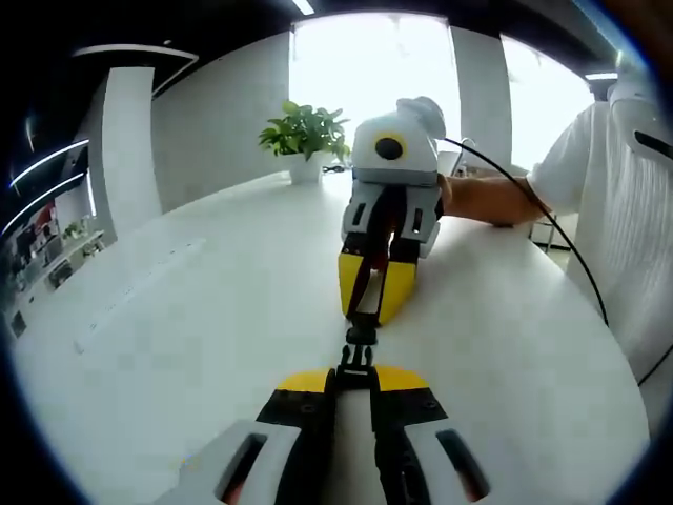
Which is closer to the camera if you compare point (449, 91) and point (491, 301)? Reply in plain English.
Of point (449, 91) and point (491, 301), the lower depth value goes to point (491, 301).

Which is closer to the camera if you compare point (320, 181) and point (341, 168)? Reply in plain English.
Of point (320, 181) and point (341, 168), the lower depth value goes to point (320, 181).

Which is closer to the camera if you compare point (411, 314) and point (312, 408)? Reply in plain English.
Of point (411, 314) and point (312, 408), the lower depth value goes to point (312, 408).

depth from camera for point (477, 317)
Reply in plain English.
Measured from the camera, point (477, 317) is 16.3 centimetres away.

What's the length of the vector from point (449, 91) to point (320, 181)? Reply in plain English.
Point (449, 91) and point (320, 181) are 184.1 centimetres apart.

